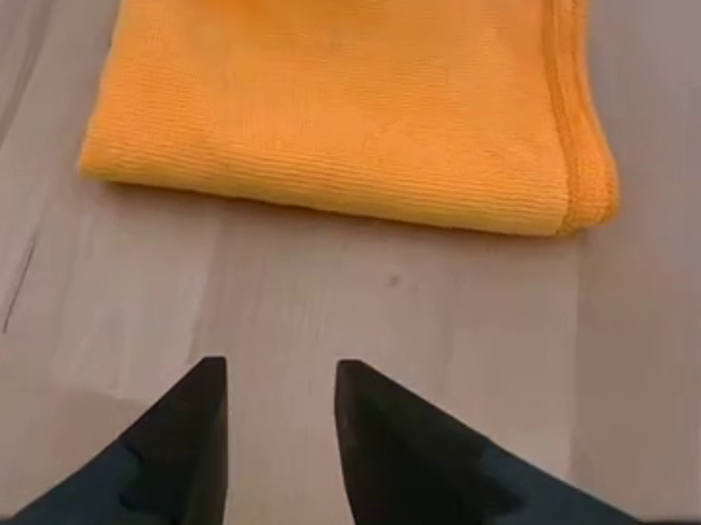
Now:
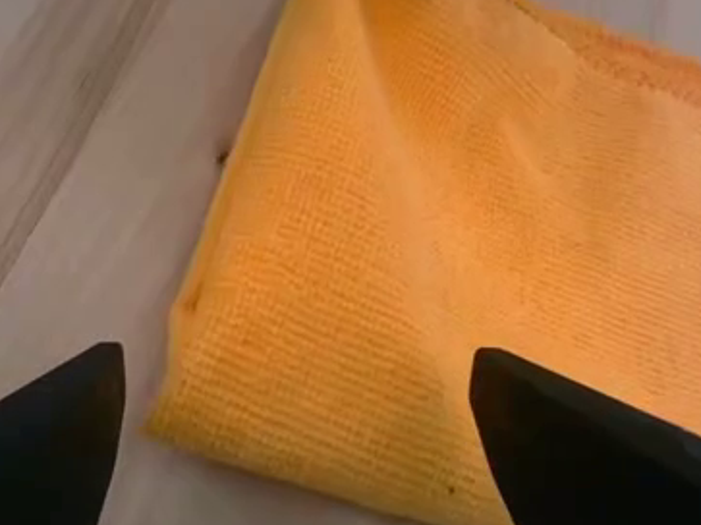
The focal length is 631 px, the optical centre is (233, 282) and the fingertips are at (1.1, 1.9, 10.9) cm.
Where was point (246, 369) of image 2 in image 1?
[119, 130]
